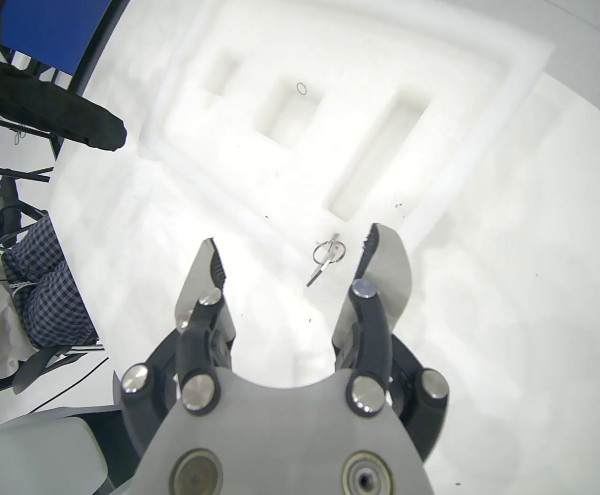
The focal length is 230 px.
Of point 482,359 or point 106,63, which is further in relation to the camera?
point 106,63

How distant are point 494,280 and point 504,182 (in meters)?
0.069

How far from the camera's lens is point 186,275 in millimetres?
276

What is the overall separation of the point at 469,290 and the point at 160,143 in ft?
1.095

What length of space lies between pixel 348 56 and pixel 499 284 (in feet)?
0.653

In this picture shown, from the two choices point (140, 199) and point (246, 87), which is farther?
point (140, 199)

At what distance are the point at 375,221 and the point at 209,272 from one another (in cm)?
11.3

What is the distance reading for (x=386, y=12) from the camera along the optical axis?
0.470ft

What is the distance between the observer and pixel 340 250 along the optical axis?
0.538 feet

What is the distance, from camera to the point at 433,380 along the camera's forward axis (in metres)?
0.069

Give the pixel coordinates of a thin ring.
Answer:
[302, 88]

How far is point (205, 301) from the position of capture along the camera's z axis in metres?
0.088

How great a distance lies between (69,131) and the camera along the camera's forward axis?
0.655ft

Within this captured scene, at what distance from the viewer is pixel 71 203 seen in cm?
41.9

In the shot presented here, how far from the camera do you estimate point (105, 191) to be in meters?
0.362

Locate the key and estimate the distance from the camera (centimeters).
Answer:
(325, 259), 16.9 centimeters

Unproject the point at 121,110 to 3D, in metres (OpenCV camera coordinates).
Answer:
(-0.276, -0.206, 0.350)

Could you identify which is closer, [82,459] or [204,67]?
[204,67]

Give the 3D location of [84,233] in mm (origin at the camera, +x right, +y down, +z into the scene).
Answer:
(-374, -6, 392)
